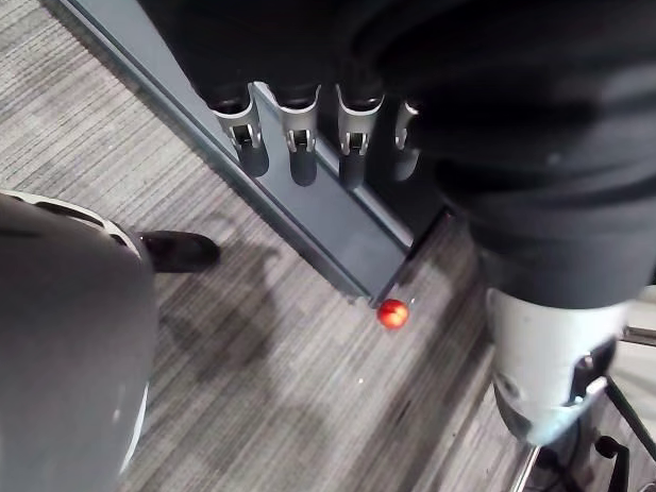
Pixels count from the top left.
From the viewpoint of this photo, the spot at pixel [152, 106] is 54.9 cm away.
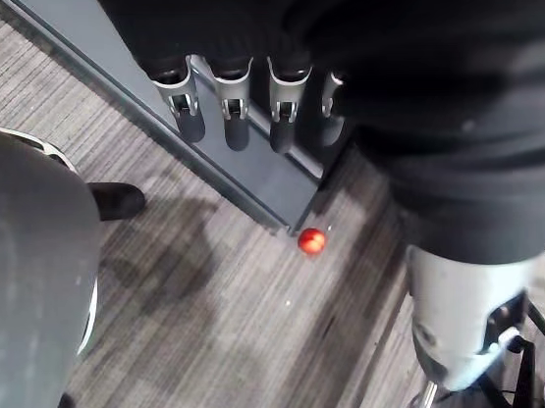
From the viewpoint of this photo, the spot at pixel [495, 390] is 84.8 cm away.
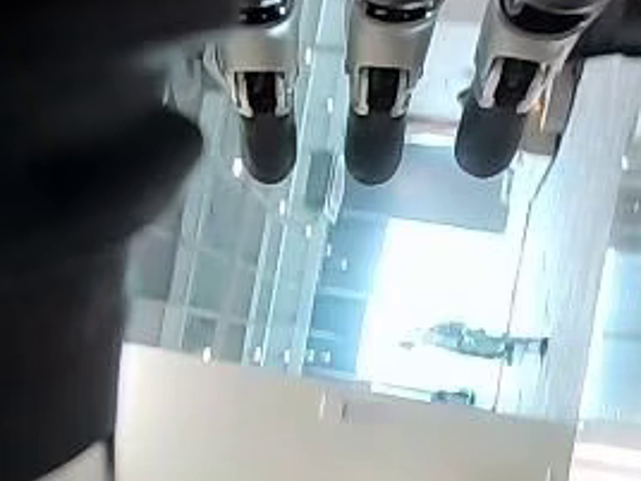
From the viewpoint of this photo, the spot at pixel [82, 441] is 6.4 cm away.
